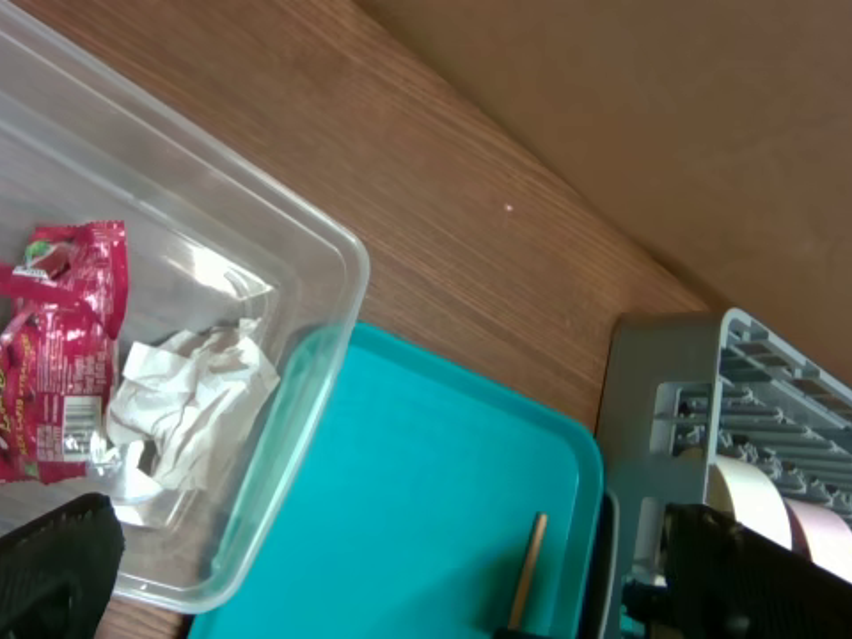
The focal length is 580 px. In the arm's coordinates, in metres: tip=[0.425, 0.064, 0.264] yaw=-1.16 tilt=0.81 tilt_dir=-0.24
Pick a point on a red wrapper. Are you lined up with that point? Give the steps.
Red wrapper: pixel (48, 378)
Spot straight below the gripper: (141, 445)
Error right in the image ~ -0.046 m
Error up in the image ~ 0.033 m
Image right, in the arm's axes = (cos(yaw), sin(yaw)) = (cos(-1.16), sin(-1.16)) = (0.399, -0.917)
Image up, in the arm's axes = (-sin(yaw), cos(yaw)) = (0.917, 0.399)
Move = error right * image right + error up * image up = -0.046 * (0.399, -0.917) + 0.033 * (0.917, 0.399) = (0.012, 0.055) m
Goal = tip + move = (0.425, 0.064) + (0.012, 0.055) = (0.437, 0.119) m
Distance to move = sqrt(0.012**2 + 0.055**2) = 0.056 m
Lined up (within 0.02 m)? 0.056 >= 0.02, so no
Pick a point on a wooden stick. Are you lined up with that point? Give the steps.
Wooden stick: pixel (542, 517)
Spot straight below the gripper: (141, 445)
Error right in the image ~ 0.308 m
Error up in the image ~ -0.066 m
Image right, in the arm's axes = (cos(yaw), sin(yaw)) = (cos(-1.16), sin(-1.16)) = (0.399, -0.917)
Image up, in the arm's axes = (-sin(yaw), cos(yaw)) = (0.917, 0.399)
Move = error right * image right + error up * image up = 0.308 * (0.399, -0.917) + (-0.066) * (0.917, 0.399) = (0.062, -0.309) m
Goal = tip + move = (0.425, 0.064) + (0.062, -0.309) = (0.487, -0.245) m
Distance to move = sqrt(0.062**2 + (-0.309)**2) = 0.315 m
Lined up (within 0.02 m)? 0.315 >= 0.02, so no
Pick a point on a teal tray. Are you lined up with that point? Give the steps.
Teal tray: pixel (442, 458)
Spot straight below the gripper: (141, 445)
Error right in the image ~ 0.211 m
Error up in the image ~ -0.016 m
Image right, in the arm's axes = (cos(yaw), sin(yaw)) = (cos(-1.16), sin(-1.16)) = (0.399, -0.917)
Image up, in the arm's axes = (-sin(yaw), cos(yaw)) = (0.917, 0.399)
Move = error right * image right + error up * image up = 0.211 * (0.399, -0.917) + (-0.016) * (0.917, 0.399) = (0.070, -0.200) m
Goal = tip + move = (0.425, 0.064) + (0.070, -0.200) = (0.495, -0.136) m
Distance to move = sqrt(0.070**2 + (-0.200)**2) = 0.212 m
Lined up (within 0.02 m)? 0.212 >= 0.02, so no
